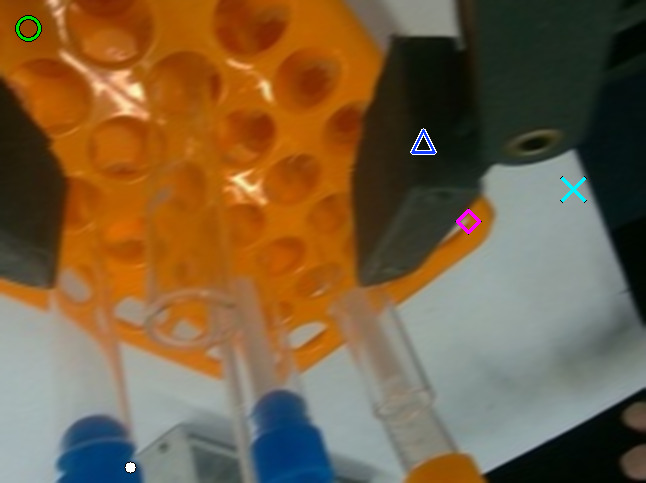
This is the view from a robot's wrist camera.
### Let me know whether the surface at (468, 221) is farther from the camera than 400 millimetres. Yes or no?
No

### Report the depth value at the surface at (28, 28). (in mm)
~103 millimetres

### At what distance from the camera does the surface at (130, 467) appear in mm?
~92 millimetres

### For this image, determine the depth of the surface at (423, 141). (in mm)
~73 millimetres

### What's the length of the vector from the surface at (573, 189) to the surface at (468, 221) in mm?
~125 millimetres

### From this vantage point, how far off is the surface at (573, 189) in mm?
~298 millimetres

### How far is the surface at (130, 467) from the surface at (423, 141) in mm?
~75 millimetres

